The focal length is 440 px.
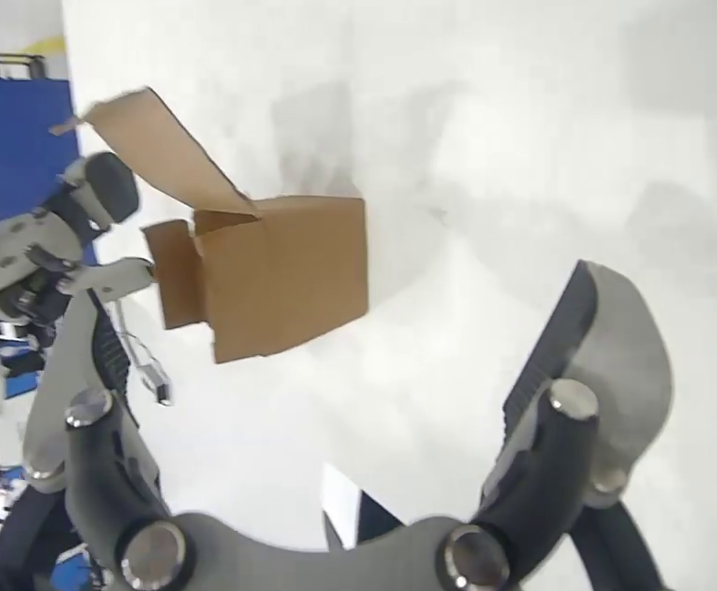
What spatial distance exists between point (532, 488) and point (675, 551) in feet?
0.656

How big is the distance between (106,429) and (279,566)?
0.128 feet

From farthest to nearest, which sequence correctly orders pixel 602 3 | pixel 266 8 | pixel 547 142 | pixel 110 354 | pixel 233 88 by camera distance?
pixel 233 88, pixel 266 8, pixel 547 142, pixel 602 3, pixel 110 354

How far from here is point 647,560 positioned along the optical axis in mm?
79

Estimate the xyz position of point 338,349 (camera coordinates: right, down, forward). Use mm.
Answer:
(-9, 37, 328)

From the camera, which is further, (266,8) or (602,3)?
(266,8)

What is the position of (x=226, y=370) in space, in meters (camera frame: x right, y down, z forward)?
(-0.132, 0.077, 0.465)

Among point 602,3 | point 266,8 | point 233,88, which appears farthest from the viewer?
point 233,88

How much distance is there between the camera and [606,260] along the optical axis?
19.3 centimetres

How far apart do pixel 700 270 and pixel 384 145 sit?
15.8 centimetres

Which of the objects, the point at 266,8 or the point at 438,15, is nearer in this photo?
the point at 438,15

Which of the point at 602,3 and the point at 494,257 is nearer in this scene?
the point at 602,3

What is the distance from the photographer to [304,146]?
0.976 feet

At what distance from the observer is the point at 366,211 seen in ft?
0.901

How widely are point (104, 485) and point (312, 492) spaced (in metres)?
0.377

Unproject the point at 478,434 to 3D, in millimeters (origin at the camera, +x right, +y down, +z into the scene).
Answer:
(72, 78, 265)

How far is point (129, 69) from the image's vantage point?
1.497 ft

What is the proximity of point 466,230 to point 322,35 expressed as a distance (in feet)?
0.506

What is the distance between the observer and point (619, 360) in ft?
0.263

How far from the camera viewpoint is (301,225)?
0.806ft

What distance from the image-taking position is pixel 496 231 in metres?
0.222

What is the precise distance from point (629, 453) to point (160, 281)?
25.3 cm

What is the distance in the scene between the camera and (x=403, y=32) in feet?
0.737
